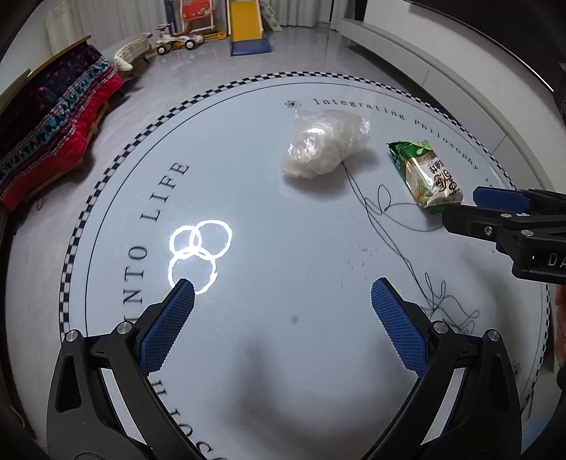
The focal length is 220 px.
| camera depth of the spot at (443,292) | 171 mm |
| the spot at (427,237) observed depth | 199 mm |
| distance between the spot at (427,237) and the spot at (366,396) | 169 mm |
